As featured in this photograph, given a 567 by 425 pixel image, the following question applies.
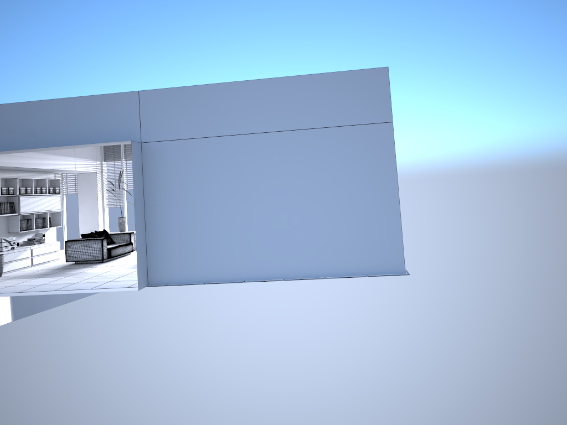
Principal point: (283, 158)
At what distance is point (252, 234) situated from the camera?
24.2ft

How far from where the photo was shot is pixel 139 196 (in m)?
7.48

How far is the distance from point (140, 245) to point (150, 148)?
1501mm

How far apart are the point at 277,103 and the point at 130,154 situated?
8210 mm

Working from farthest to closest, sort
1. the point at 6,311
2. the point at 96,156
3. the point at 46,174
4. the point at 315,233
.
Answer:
1. the point at 6,311
2. the point at 96,156
3. the point at 46,174
4. the point at 315,233

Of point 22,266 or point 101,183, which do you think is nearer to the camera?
point 22,266

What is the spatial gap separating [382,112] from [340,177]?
45.6 inches

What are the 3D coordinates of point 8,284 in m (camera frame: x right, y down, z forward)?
(-4.87, 2.23, 8.65)

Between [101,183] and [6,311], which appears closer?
[101,183]

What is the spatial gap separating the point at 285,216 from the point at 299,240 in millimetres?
423

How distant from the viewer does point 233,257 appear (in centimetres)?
740

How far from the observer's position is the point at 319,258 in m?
7.23

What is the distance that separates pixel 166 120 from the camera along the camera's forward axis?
7.66 meters

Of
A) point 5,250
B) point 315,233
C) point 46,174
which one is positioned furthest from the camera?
point 46,174

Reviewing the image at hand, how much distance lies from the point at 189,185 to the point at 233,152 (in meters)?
0.86

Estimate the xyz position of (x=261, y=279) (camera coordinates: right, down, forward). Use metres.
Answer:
(-0.33, 1.82, 7.32)

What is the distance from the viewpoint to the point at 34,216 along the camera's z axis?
11579 millimetres

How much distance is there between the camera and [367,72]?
7.31m

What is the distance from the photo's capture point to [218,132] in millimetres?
7544

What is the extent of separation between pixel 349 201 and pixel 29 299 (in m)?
16.1

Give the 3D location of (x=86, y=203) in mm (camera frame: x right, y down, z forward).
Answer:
(-5668, 1296, 14014)

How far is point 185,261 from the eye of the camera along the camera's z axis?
7.49 meters
